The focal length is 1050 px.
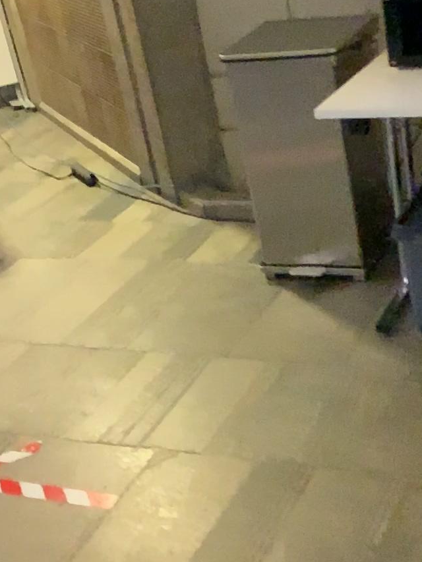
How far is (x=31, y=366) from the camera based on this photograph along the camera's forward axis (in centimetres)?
323

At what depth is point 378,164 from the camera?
3632 millimetres

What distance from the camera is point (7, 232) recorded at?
4.34m

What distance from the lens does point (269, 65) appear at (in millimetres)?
3182

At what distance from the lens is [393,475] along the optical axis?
7.90 ft

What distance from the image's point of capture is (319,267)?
341 cm

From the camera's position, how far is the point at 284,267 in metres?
3.46

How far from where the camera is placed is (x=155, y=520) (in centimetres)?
244

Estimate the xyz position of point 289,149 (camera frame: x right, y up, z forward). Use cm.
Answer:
(25, 41, 327)

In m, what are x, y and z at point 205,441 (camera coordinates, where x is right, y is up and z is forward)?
(-0.01, -0.41, 2.69)

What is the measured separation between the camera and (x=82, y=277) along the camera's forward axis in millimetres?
3779

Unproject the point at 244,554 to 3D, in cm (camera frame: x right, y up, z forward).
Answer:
(7, -59, 226)
